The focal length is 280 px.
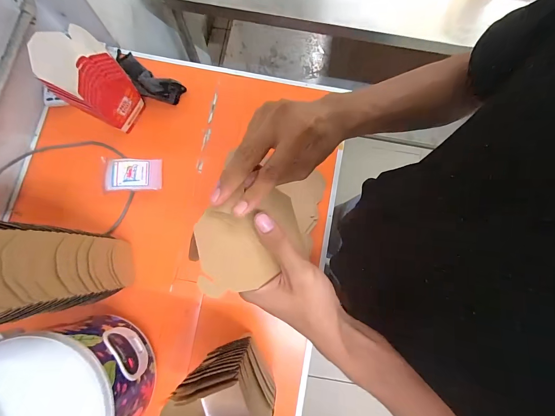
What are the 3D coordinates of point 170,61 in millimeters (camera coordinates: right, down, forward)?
(-281, -385, 747)

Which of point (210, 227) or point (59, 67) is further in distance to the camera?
point (59, 67)

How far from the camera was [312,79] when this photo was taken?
1486 mm

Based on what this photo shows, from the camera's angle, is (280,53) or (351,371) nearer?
(351,371)

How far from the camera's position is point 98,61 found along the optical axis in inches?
20.51

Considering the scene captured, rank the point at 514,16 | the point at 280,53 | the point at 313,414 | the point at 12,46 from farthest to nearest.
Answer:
1. the point at 313,414
2. the point at 280,53
3. the point at 12,46
4. the point at 514,16

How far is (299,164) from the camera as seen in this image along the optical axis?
275mm

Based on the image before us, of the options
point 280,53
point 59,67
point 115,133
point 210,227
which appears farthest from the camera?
point 280,53

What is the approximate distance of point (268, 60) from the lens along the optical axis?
1.561 metres

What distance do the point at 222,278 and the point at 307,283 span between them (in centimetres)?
7.5

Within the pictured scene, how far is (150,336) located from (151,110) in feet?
1.978

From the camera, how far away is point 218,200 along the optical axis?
26.5cm

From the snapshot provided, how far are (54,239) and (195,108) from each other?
56.3 cm

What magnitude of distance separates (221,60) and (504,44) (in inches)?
57.02

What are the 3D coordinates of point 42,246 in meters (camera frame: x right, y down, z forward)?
(-0.331, 0.054, 0.402)

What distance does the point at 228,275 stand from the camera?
0.825 ft

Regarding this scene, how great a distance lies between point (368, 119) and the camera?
333 mm

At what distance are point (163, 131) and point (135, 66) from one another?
0.605 ft

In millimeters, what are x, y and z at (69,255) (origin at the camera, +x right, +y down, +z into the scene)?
(-324, 74, 444)

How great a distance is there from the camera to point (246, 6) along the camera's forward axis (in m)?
0.764

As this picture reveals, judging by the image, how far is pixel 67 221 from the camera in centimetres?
67.4

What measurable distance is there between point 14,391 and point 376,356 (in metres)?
0.529

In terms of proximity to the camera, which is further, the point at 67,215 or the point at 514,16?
the point at 67,215
